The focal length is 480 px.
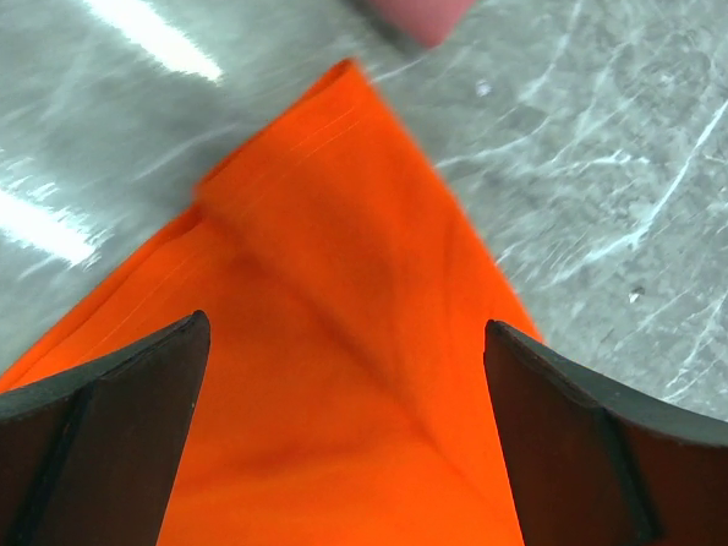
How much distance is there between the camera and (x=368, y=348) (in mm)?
241

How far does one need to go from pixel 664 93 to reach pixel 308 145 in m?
0.209

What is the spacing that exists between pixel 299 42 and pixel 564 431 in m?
0.170

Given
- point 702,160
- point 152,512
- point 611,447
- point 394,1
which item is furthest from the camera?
point 702,160

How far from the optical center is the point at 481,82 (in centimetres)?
22.3

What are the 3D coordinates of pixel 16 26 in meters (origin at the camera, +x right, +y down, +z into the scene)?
(-0.116, -0.082, 0.157)

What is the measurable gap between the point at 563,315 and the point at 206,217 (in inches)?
8.44

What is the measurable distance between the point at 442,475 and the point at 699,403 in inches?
9.22

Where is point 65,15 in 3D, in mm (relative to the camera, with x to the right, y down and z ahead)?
(-102, -88, 161)

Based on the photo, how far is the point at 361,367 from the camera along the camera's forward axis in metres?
0.244

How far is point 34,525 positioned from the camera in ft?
0.239

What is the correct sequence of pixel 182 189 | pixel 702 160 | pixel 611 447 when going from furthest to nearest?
pixel 702 160, pixel 182 189, pixel 611 447

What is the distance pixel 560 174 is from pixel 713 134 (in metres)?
0.116

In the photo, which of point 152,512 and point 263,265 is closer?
point 152,512

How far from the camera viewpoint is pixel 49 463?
75mm

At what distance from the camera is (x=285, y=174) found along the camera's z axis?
19.6 cm

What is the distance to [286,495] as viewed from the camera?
0.835ft

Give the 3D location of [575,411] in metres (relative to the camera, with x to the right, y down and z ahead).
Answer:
(0.038, 0.025, 0.084)

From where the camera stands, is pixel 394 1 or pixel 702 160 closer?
pixel 394 1

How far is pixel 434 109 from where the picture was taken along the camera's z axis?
219 mm

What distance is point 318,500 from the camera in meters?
0.262

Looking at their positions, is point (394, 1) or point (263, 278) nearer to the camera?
point (394, 1)

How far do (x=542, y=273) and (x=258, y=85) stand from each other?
0.183m
